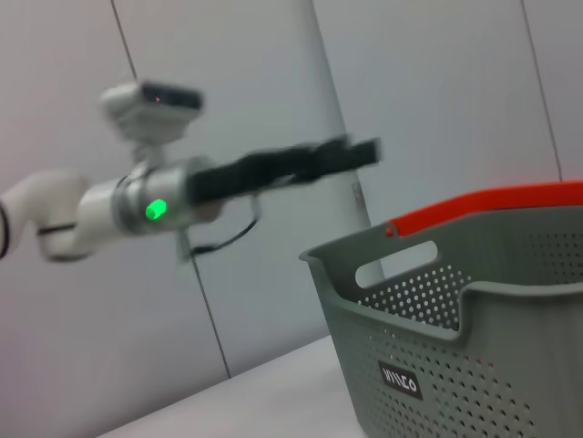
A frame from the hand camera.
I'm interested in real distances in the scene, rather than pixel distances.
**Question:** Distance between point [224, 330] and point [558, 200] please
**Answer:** 529 millimeters.

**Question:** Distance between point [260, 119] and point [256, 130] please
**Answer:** 19 millimeters.

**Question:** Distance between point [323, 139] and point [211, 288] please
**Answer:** 307 millimeters.

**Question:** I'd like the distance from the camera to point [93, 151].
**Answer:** 798 millimeters.

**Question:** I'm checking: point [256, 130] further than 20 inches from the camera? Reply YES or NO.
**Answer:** YES.

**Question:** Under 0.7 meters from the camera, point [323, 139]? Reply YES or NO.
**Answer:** NO.

